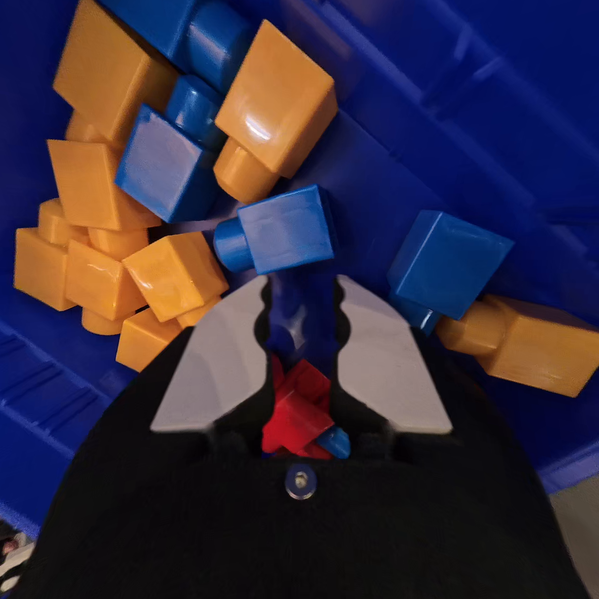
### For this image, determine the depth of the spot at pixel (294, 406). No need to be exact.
15 cm

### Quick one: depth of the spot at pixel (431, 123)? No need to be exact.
8 cm

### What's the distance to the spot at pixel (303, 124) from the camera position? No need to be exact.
10 cm

